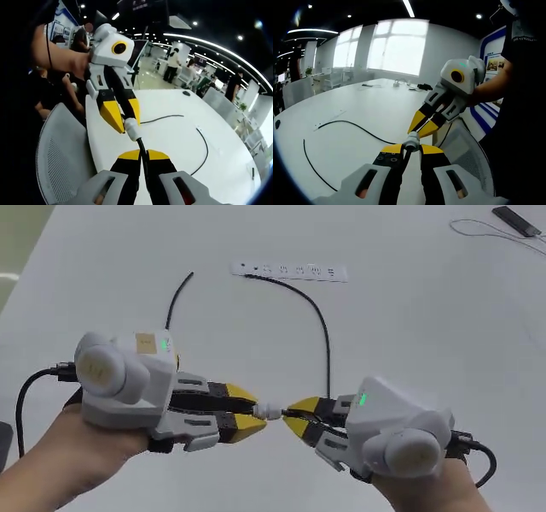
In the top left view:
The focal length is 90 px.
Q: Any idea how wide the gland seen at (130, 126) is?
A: 0.8 in
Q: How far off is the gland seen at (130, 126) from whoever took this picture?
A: 4.8 in
